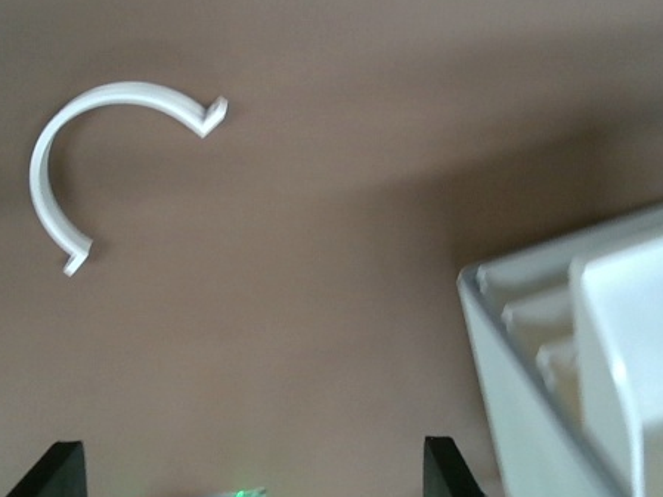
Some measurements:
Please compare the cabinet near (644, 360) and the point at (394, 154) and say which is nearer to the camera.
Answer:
The cabinet near (644, 360).
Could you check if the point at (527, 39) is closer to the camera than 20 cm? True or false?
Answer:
False.
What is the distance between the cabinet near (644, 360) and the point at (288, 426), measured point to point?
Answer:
38.1 cm.
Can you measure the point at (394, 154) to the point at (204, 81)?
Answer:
17.0 cm.
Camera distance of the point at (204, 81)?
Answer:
43.1 cm.
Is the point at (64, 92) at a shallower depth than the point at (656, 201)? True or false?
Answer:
True.
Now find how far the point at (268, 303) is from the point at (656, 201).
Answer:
38.8 cm.
